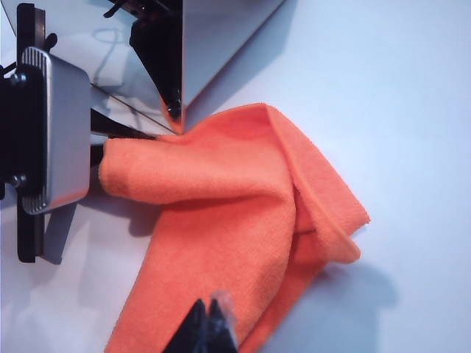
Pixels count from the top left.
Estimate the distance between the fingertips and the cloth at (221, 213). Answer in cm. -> 13.3 cm.
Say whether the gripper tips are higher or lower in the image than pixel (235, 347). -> Higher.
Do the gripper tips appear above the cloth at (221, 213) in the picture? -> No.
